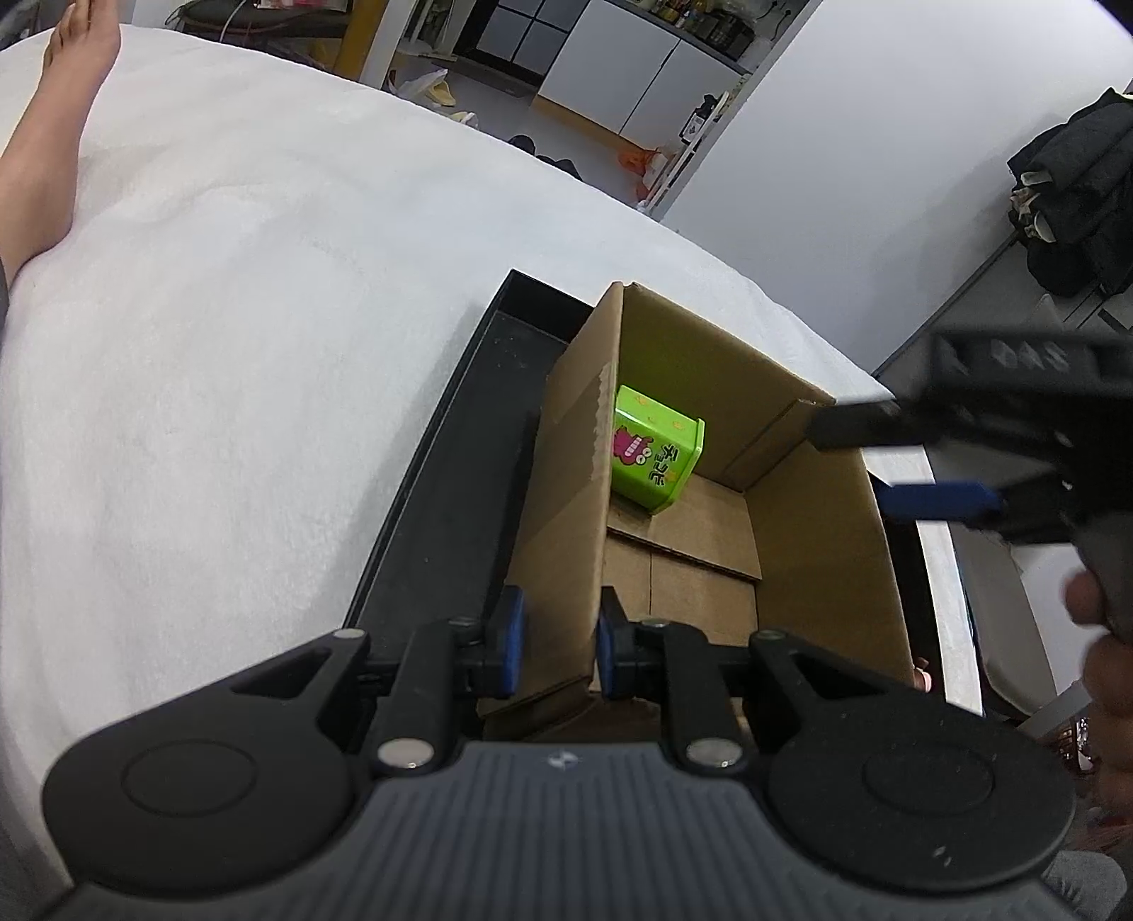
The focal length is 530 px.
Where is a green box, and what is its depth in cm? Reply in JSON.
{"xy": [658, 445], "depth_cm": 24.6}
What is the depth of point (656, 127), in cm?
218.2
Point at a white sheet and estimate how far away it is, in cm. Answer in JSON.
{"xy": [226, 365], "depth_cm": 23.4}
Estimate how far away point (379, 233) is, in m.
0.357
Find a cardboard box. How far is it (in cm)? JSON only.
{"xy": [772, 535], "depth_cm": 28.3}
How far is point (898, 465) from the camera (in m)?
0.541
